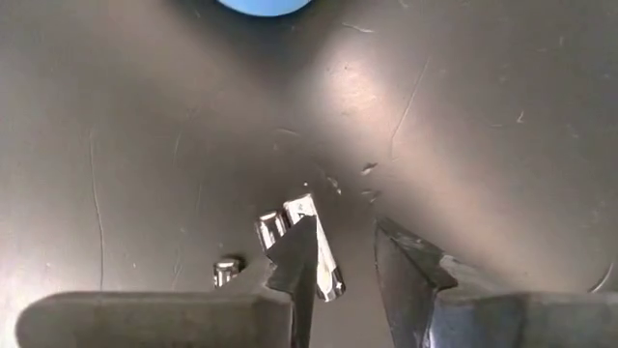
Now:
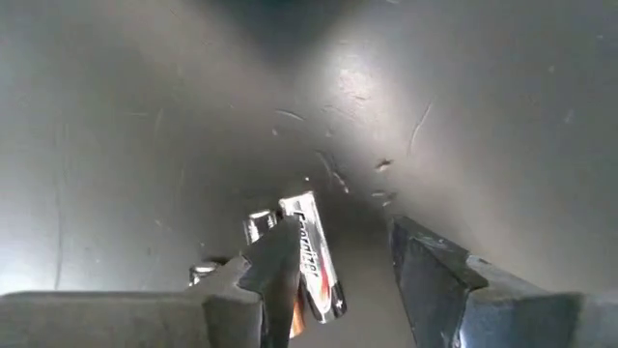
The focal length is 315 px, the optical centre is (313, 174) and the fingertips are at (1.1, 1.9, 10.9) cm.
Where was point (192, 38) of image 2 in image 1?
[200, 73]
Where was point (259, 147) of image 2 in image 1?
[263, 160]
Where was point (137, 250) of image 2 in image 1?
[166, 253]
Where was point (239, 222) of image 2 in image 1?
[251, 224]
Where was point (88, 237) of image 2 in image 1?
[124, 244]
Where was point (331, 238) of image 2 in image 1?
[329, 232]
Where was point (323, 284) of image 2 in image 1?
[324, 269]
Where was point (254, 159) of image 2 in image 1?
[259, 171]
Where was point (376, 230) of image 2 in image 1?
[366, 223]
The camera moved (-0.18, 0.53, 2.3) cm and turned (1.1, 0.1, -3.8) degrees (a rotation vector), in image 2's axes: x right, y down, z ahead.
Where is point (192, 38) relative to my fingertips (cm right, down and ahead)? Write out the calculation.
Match in image 1: (200, 73)
Lens distortion: small
Without the rotation = (200, 73) rotated by (-1.1, -0.1, 3.8) degrees = (207, 72)
Shift in y = 72 − 38 = 34 px
Pixels from centre = 72 − 174 = -102 px
Depth = (focal length × move down − pixels from centre × move ahead) / shift = (315 × 0.53 − (-102) × 2.3) / 34 = (166.95 − (-234.6)) / 34 = 401.55 / 34 = 11.8 cm
Right of the camera = (x − centre x) × depth / focal length = (192 − 313) × 11.8 / 315 = -4.5 cm
Down from the camera = (y − centre y) × depth / focal length = (38 − 174) × 11.8 / 315 = -5.1 cm
From the fingertips = (right, down, depth) − fingertips = (-4.5, -5.1, 11.8) − (1.1, 1.9, 10.9) = (-5.6, -7.0, 0.9) cm
Would the fingertips close on that exact spot? no
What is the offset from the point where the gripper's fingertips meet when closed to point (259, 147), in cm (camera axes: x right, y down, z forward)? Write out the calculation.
Match in image 1: (263, 160)
Lens distortion: small
Without the rotation = (263, 160) rotated by (-1.1, -0.1, 3.8) degrees = (263, 163)
Shift in y = 163 − 147 = 16 px
Pixels from centre = 163 − 174 = -11 px
Depth = (focal length × move down − pixels from centre × move ahead) / shift = (315 × 0.53 − (-11) × 2.3) / 16 = (166.95 − (-25.3)) / 16 = 192.25 / 16 = 12.0 cm
Right of the camera = (x − centre x) × depth / focal length = (259 − 313) × 12.0 / 315 = -2.1 cm
Down from the camera = (y − centre y) × depth / focal length = (147 − 174) × 12.0 / 315 = -1.0 cm
From the fingertips = (right, down, depth) − fingertips = (-2.1, -1.0, 12.0) − (1.1, 1.9, 10.9) = (-3.2, -2.9, 1.1) cm
Would the fingertips close on that exact spot? no
